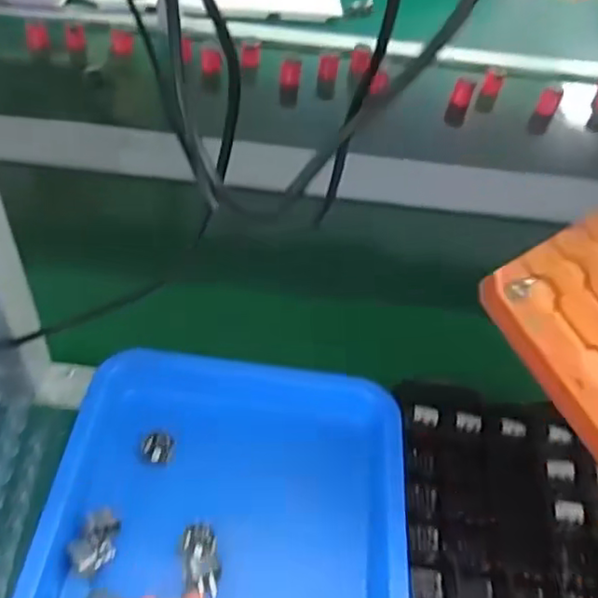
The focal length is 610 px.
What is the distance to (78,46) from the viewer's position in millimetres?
977

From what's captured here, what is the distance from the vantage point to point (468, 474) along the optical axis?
52.1cm

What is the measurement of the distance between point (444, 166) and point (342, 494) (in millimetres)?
714

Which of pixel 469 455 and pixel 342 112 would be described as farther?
pixel 342 112

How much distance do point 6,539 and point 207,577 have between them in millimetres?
149

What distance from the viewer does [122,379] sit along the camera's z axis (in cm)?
51.7

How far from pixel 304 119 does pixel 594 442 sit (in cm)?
79.6

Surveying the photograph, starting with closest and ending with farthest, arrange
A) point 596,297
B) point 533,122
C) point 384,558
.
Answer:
point 596,297
point 384,558
point 533,122

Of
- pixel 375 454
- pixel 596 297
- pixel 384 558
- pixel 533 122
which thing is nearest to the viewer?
pixel 596 297

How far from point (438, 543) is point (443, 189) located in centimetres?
74.5

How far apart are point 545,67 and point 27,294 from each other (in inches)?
35.69

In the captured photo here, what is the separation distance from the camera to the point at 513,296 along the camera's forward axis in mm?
352

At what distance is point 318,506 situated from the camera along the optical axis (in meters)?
0.546

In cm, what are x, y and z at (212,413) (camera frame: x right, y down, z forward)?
(-7.8, 10.1, 54.6)

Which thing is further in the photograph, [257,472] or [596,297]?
[257,472]

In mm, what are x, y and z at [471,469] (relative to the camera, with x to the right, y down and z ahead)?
(142, 140, 523)

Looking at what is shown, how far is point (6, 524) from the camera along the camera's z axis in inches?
17.41

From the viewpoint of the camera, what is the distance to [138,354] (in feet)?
1.747

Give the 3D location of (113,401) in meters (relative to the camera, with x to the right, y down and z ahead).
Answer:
(-0.156, 0.085, 0.506)

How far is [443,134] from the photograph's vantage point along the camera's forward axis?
3.490 ft

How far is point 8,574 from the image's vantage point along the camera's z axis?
16.68 inches

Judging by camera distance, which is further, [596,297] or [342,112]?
[342,112]

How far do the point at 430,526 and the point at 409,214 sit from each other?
0.415m
